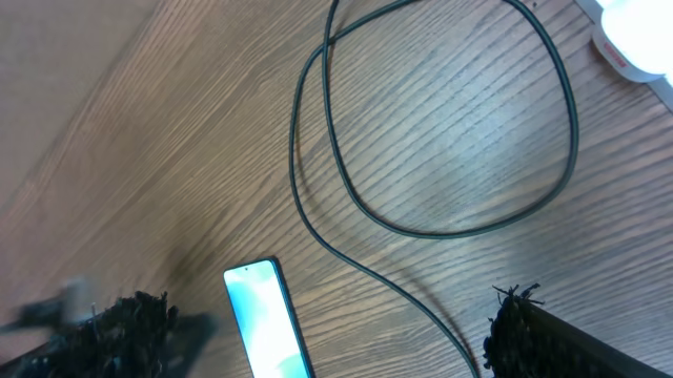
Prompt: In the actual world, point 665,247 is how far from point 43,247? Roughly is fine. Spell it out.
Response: Seventy-eight centimetres.

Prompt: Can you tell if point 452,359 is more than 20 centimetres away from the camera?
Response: Yes.

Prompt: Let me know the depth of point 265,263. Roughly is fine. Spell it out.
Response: Thirty-five centimetres.

